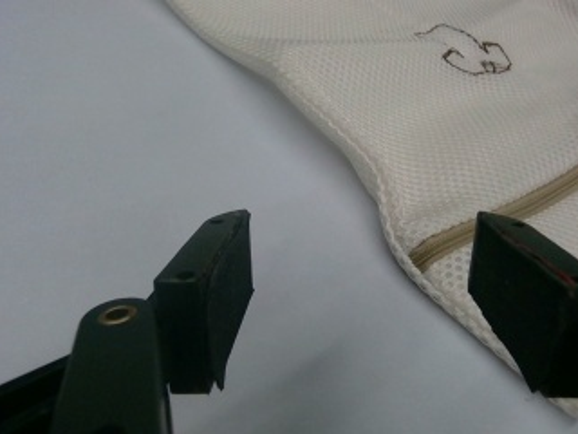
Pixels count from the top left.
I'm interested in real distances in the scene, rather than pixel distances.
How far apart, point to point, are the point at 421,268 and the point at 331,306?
~1.7 inches
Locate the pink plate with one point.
I'd need a view that shows the pink plate, and this one doesn't.
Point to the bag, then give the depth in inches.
519,136, 8.6 inches
